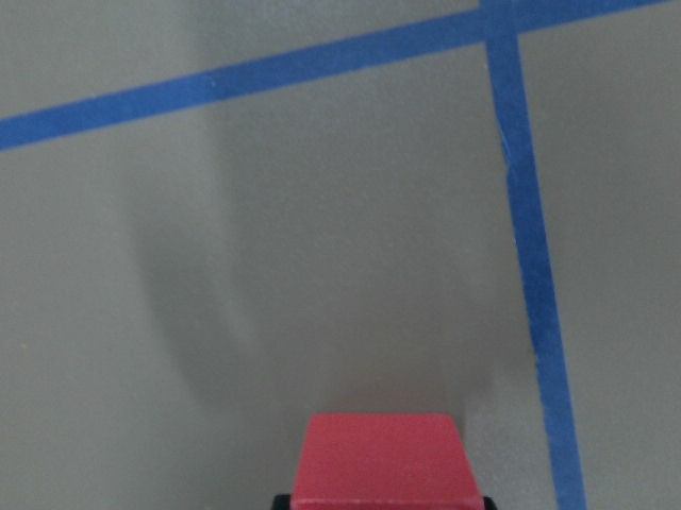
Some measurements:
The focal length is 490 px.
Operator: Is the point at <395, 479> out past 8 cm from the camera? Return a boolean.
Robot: True
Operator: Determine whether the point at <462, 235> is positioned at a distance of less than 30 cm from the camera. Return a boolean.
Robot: True
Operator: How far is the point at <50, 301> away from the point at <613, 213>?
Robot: Around 21.2 cm.
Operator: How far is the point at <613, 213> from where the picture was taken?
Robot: 17.3 cm from the camera.
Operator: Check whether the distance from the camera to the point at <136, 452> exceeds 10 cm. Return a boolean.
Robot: True
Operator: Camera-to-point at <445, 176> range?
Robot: It's about 17.5 cm away.
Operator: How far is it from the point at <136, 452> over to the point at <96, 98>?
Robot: Close to 13.7 cm.
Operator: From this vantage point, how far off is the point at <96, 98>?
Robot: About 18.0 cm.
